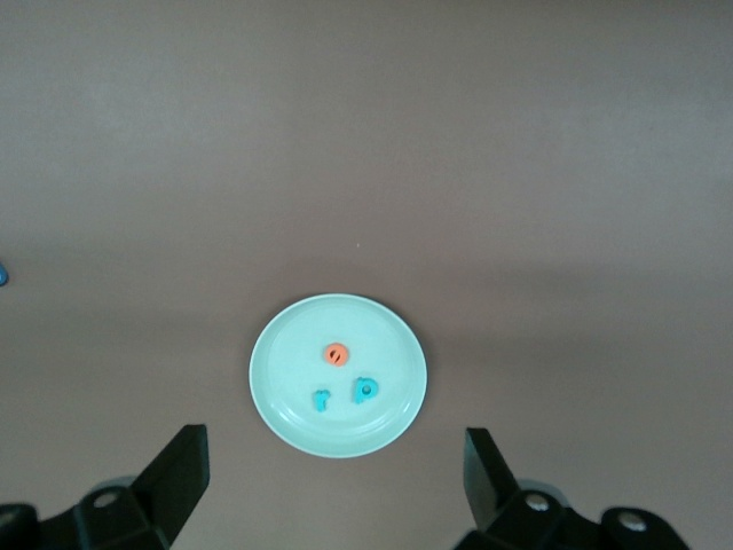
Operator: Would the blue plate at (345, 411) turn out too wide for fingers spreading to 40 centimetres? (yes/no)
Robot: no
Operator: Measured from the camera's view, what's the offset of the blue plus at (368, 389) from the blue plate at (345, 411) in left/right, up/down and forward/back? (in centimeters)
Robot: right 2.7, up 2.9 and back 0.6
